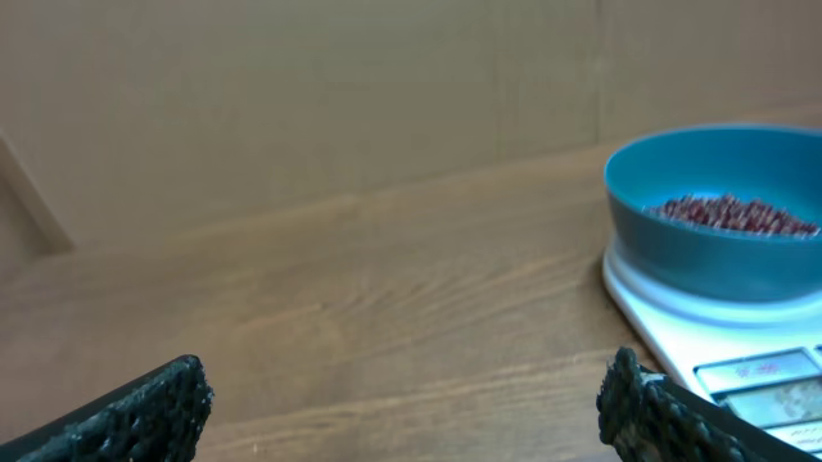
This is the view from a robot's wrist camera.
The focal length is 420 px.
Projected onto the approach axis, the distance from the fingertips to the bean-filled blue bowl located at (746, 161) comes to 0.257 m.
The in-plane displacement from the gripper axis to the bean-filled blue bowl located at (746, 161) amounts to 0.272 m to the right and 0.024 m down.
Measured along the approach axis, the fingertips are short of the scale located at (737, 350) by 0.129 m.
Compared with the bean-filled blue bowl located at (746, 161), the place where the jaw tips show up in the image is lower.
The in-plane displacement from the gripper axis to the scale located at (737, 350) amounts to 0.204 m to the right and 0.108 m down.
